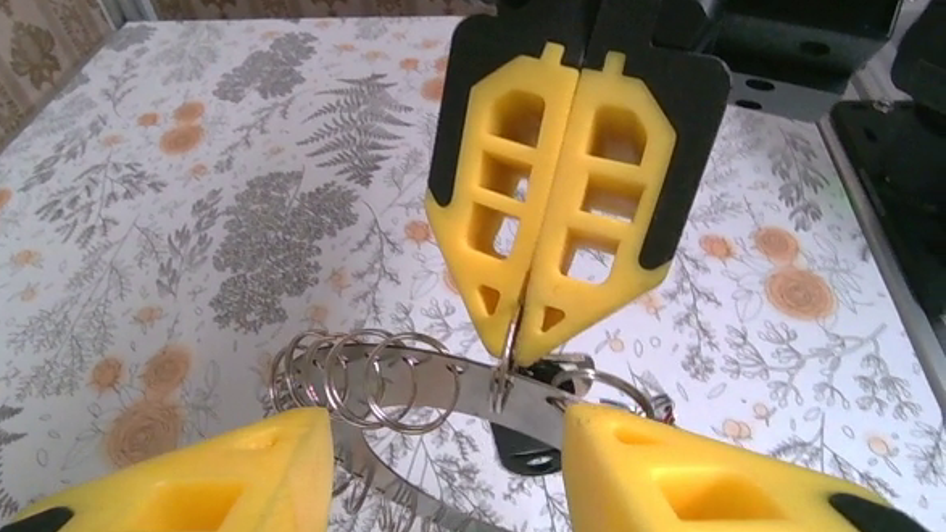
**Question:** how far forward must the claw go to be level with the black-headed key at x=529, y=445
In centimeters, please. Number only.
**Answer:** 3.1

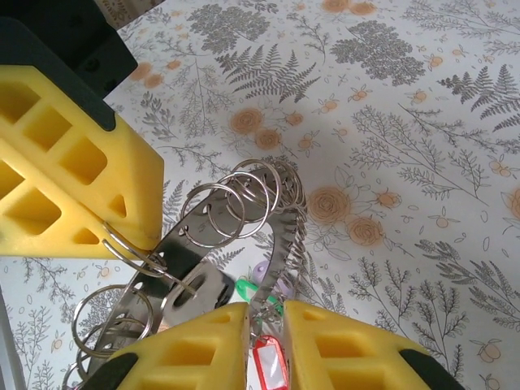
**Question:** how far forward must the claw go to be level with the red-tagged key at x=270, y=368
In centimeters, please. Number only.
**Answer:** 9.0

